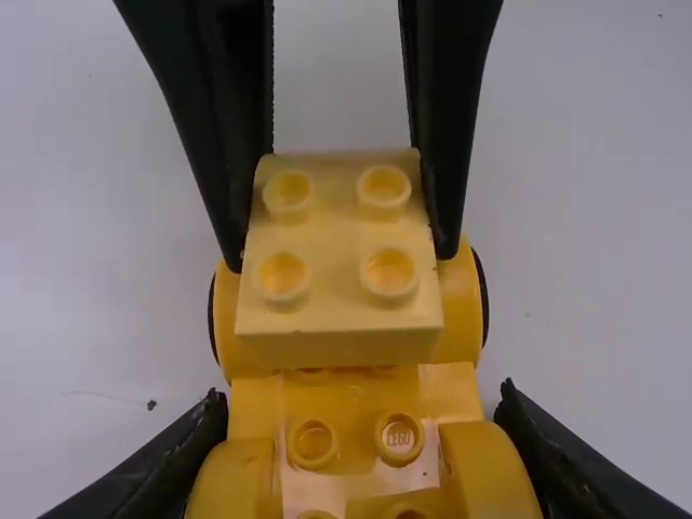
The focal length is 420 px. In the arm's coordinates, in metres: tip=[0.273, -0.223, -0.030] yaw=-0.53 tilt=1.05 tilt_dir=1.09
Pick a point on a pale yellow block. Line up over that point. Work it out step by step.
Pale yellow block: pixel (340, 237)
Going straight down, the gripper lands at: (357, 416)
Offset right in the picture ≈ 0.001 m
Offset up in the picture ≈ 0.022 m
Picture right, in the arm's axes = (cos(yaw), sin(yaw)) = (cos(-0.53), sin(-0.53)) = (0.863, -0.506)
Picture up, in the arm's axes = (-sin(yaw), cos(yaw)) = (0.506, 0.863)
Move = offset right * picture right + offset up * picture up = 0.001 * (0.863, -0.506) + 0.022 * (0.506, 0.863) = (0.012, 0.018) m
New position = tip + move = (0.273, -0.223) + (0.012, 0.018) = (0.285, -0.205) m
Length of the move = sqrt(0.012^2 + 0.018^2) = 0.022 m
Lined up to begin with (within 0.02 m)? 0.022 >= 0.02, so no
